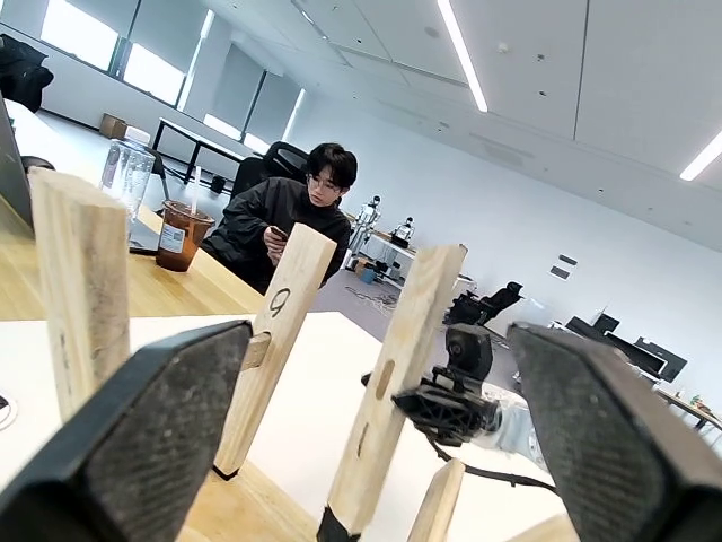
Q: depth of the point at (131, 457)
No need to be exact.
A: ~2 inches
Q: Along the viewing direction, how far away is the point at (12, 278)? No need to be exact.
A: ~17 inches
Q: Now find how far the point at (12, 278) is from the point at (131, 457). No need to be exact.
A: ~23 inches
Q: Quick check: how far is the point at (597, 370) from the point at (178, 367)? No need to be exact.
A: ~3 inches
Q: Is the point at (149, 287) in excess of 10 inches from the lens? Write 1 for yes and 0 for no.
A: 1
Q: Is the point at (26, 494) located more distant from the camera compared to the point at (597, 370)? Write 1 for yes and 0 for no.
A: 0
